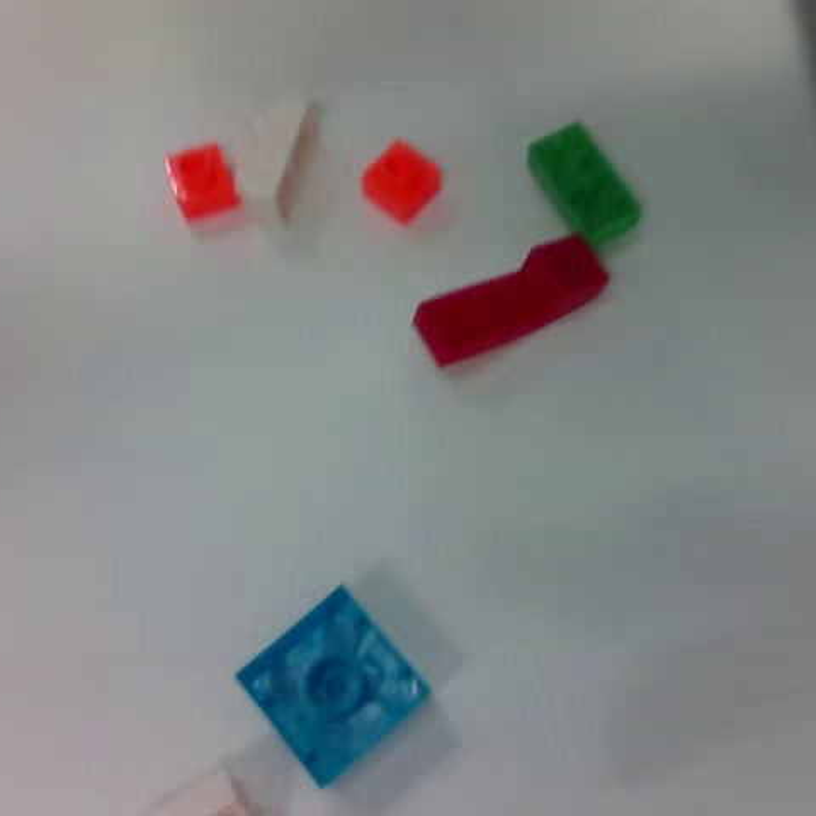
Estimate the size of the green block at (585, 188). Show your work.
Actual size: about 3.2 cm
Opposite edges: (547, 137), (620, 235)
Size in pixels = sqrt((620 - 547)^2 + (235 - 137)^2) = 122 px
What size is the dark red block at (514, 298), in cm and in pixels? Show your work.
Actual size: about 4.7 cm
Opposite edges: (425, 342), (597, 259)
Size in pixels = sqrt((597 - 425)^2 + (342 - 259)^2) = 191 px
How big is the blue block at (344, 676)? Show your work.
Actual size: about 2.9 cm
Opposite edges: (279, 731), (387, 640)
Size in pixels = sqrt((387 - 279)^2 + (731 - 640)^2) = 141 px
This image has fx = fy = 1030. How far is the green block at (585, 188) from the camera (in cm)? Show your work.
Distance from the camera = focal length * actual size / size in pixels = 1030 * 3.2 / 122 = 27.0 cm
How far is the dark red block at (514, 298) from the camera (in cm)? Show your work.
Distance from the camera = focal length * actual size / size in pixels = 1030 * 4.7 / 191 = 25.3 cm
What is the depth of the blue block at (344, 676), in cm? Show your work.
Distance from the camera = focal length * actual size / size in pixels = 1030 * 2.9 / 141 = 21.2 cm
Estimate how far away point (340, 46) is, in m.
0.293
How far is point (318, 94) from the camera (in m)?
0.288
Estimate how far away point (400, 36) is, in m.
0.294
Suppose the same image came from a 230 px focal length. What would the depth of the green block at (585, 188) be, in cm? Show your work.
Distance from the camera = focal length * actual size / size in pixels = 230 * 3.2 / 122 = 6.0 cm
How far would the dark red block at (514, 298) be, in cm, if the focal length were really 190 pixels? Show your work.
Distance from the camera = focal length * actual size / size in pixels = 190 * 4.7 / 191 = 4.7 cm
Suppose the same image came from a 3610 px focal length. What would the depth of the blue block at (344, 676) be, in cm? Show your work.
Distance from the camera = focal length * actual size / size in pixels = 3610 * 2.9 / 141 = 74.2 cm
